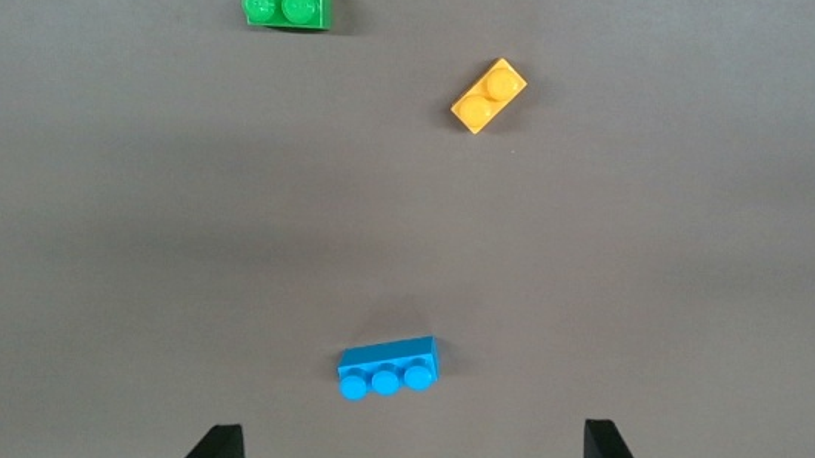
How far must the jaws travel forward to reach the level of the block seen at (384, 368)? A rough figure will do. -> 39 cm
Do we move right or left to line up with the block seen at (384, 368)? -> left
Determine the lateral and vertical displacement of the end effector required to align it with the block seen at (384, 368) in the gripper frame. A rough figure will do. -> left by 6 cm, down by 12 cm
